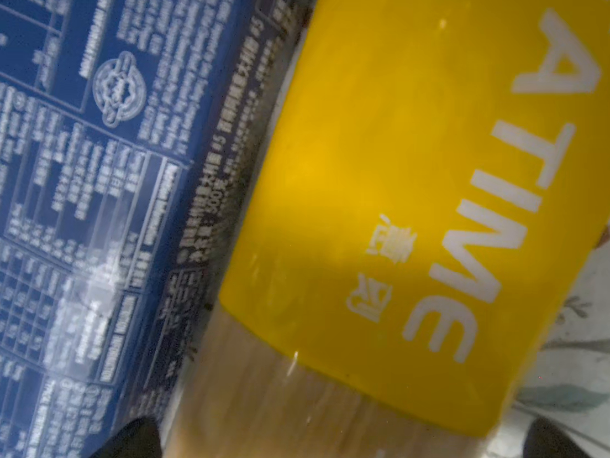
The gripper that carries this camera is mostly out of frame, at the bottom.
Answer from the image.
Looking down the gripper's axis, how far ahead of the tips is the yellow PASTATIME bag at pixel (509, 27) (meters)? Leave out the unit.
0.020
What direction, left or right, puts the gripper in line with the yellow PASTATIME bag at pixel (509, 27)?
right
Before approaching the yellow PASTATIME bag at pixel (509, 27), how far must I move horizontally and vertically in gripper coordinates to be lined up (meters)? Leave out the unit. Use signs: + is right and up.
[0.034, 0.088]
